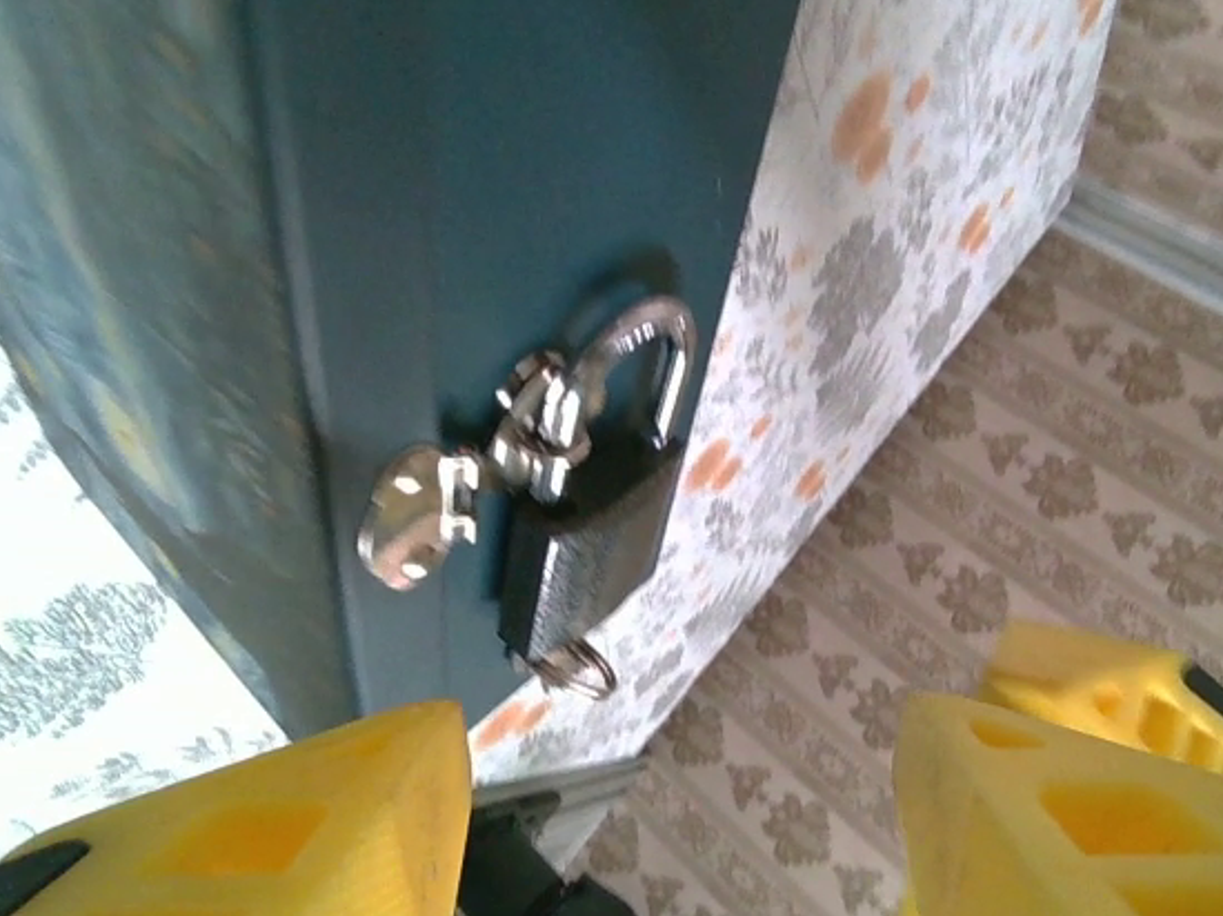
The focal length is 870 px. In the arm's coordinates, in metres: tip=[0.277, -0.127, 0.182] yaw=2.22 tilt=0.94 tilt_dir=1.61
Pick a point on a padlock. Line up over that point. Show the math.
Padlock: at (592, 519)
Spot straight below the gripper: (449, 530)
Gap right in the image ≈ 0.017 m
Gap up in the image ≈ -0.012 m
Image right, in the arm's axes = (cos(yaw), sin(yaw)) = (cos(2.22), sin(2.22)) = (-0.605, 0.797)
Image up, in the arm's axes = (-sin(yaw), cos(yaw)) = (-0.797, -0.605)
Move = gap right * image right + gap up * image up = 0.017 * (-0.605, 0.797) + (-0.012) * (-0.797, -0.605) = (-0.001, 0.021) m
New position = tip + move = (0.277, -0.127) + (-0.001, 0.021) = (0.276, -0.106) m
Length of the move = sqrt((-0.001)^2 + 0.021^2) = 0.021 m
Lined up to begin with (within 0.02 m)? 0.021 >= 0.02, so no
